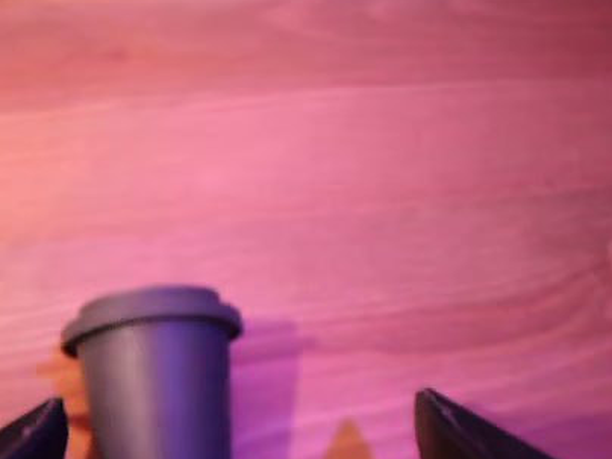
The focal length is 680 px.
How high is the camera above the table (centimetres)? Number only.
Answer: 14.3
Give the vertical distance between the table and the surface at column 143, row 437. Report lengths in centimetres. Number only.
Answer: 2.6
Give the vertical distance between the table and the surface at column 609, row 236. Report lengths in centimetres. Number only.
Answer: 0.0
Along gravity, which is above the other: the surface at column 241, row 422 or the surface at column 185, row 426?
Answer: surface at column 185, row 426
